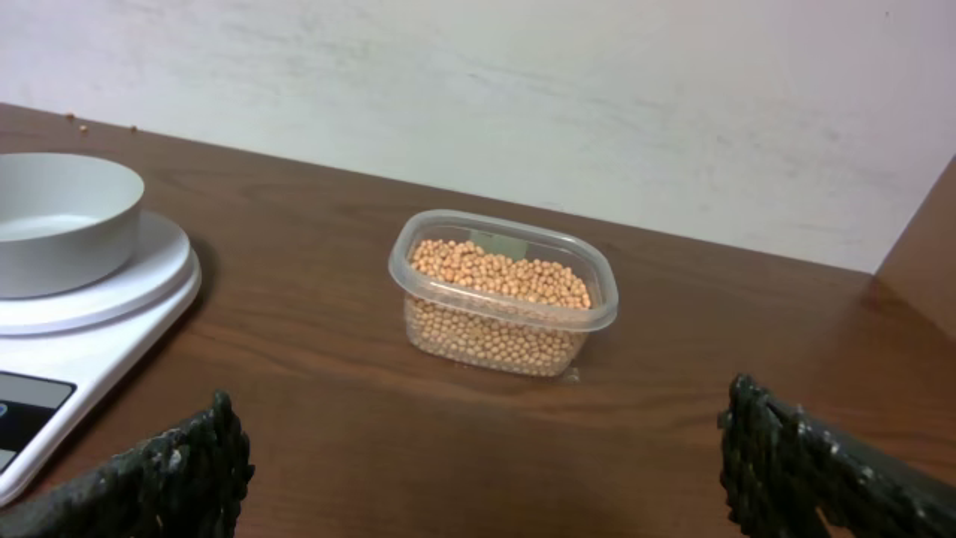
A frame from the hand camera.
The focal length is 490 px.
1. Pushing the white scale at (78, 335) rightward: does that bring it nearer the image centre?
yes
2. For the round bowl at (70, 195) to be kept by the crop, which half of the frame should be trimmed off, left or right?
right
